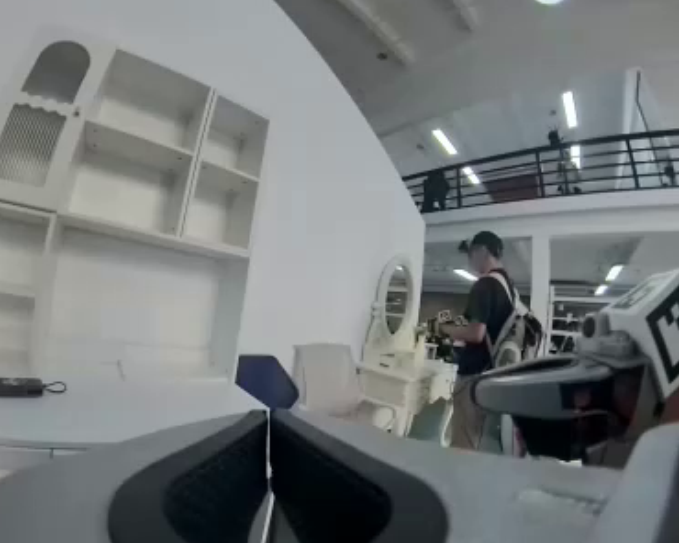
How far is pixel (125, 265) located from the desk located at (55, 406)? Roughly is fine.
0.6 m
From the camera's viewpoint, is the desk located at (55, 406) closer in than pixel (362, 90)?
yes
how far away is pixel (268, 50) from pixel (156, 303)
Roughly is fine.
1.6 m
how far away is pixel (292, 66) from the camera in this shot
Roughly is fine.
1.6 m
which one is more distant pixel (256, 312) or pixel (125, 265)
pixel (256, 312)
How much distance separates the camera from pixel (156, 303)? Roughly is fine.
1.0 m
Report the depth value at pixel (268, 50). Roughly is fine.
1.4 m
